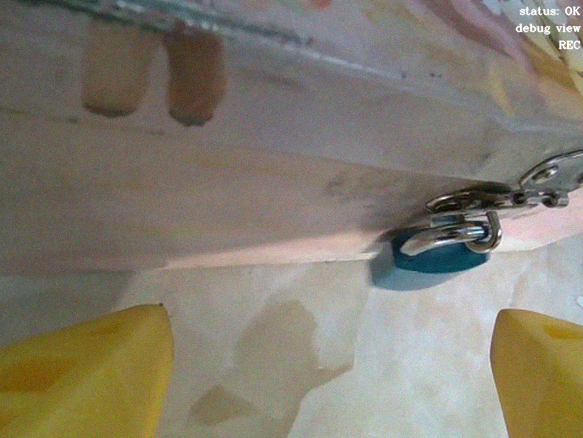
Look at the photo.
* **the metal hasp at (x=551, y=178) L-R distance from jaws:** 0.04 m right
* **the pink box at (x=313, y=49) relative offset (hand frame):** 0.00 m left, 0.06 m up, 0.02 m back
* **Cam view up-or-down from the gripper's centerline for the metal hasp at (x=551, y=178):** Up
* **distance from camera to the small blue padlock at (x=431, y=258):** 0.11 m
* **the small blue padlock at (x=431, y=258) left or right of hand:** Right
